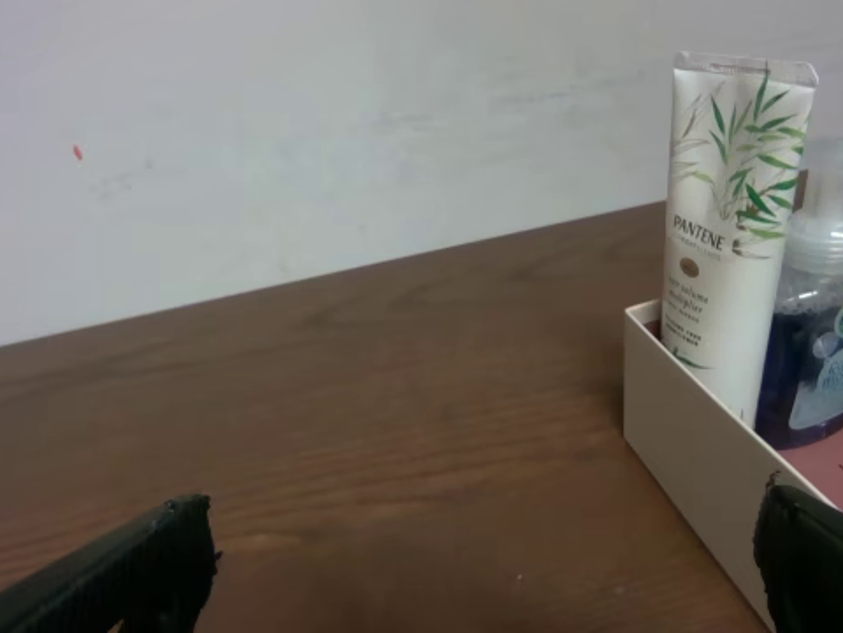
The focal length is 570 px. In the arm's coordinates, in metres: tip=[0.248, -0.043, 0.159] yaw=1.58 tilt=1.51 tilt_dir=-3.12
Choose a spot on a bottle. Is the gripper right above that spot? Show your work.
Bottle: at (838, 275)
Going straight down, the gripper lands: below the picture
Offset right in the picture ≈ 0.170 m
Offset up in the picture ≈ 0.182 m
Picture right, in the arm's axes = (cos(yaw), sin(yaw)) = (cos(1.58), sin(1.58)) = (-0.009, 1.000)
Picture up, in the arm's axes = (-sin(yaw), cos(yaw)) = (-1.000, -0.009)
Move = offset right × picture right + offset up × picture up = 0.170 × (-0.009, 1.000) + 0.182 × (-1.000, -0.009) = (-0.184, 0.168) m
New position = tip + move = (0.248, -0.043) + (-0.184, 0.168) = (0.064, 0.125) m
Distance to move = √((-0.184)² + 0.168²) = 0.249 m
Lined up (within 0.02 m)? 0.249 ≥ 0.02, so no
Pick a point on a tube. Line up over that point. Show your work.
Tube: at (740, 95)
Going straight down, the gripper lands: below the picture
Offset right in the picture ≈ 0.106 m
Offset up in the picture ≈ 0.166 m
Picture right, in the arm's axes = (cos(yaw), sin(yaw)) = (cos(1.58), sin(1.58)) = (-0.009, 1.000)
Picture up, in the arm's axes = (-sin(yaw), cos(yaw)) = (-1.000, -0.009)
Move = offset right × picture right + offset up × picture up = 0.106 × (-0.009, 1.000) + 0.166 × (-1.000, -0.009) = (-0.167, 0.105) m
New position = tip + move = (0.248, -0.043) + (-0.167, 0.105) = (0.081, 0.062) m
Distance to move = √((-0.167)² + 0.105²) = 0.197 m
Already lined up (within 0.02 m)? 0.197 ≥ 0.02, so no
